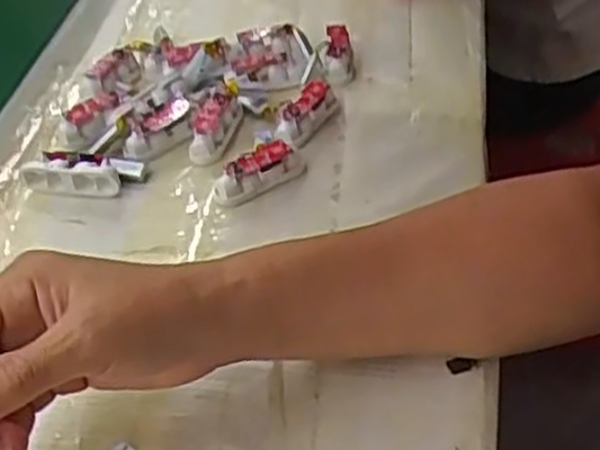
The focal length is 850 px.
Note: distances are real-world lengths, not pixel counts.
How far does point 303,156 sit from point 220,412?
0.642 feet

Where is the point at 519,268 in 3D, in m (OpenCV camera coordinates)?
(0.104, 0.021, 0.399)

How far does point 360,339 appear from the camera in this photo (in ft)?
1.300

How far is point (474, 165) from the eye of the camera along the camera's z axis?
1.816 ft

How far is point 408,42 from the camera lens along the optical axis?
645mm

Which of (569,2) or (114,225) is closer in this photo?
(114,225)

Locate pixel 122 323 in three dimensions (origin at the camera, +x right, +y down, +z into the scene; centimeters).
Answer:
(-7.0, 3.9, 33.8)

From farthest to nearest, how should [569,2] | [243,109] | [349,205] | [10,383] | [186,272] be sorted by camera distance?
1. [569,2]
2. [243,109]
3. [349,205]
4. [186,272]
5. [10,383]

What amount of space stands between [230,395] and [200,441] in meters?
0.029

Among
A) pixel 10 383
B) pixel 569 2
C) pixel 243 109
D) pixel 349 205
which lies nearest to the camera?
pixel 10 383

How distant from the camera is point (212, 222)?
507mm

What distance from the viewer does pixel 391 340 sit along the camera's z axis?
0.400m

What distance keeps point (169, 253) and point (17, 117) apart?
0.183 metres

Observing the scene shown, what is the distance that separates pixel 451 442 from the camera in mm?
390

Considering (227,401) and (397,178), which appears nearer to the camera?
(227,401)

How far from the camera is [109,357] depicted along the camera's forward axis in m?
0.339

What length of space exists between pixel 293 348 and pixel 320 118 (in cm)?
22.5

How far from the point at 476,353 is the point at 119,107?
30.3cm

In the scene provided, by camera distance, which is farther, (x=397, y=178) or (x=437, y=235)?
(x=397, y=178)

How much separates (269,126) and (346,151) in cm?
5.6

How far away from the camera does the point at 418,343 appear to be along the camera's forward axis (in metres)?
0.404

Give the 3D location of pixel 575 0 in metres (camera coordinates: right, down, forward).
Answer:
(0.295, -0.240, 0.900)

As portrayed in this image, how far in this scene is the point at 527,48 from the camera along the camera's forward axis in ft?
2.987
